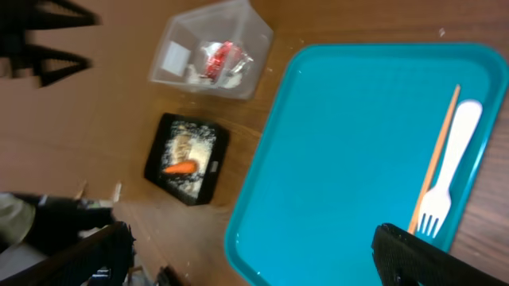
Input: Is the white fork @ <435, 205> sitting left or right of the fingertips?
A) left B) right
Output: B
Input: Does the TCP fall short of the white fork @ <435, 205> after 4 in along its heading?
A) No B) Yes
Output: B
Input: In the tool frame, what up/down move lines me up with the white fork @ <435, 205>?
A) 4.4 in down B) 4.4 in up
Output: A
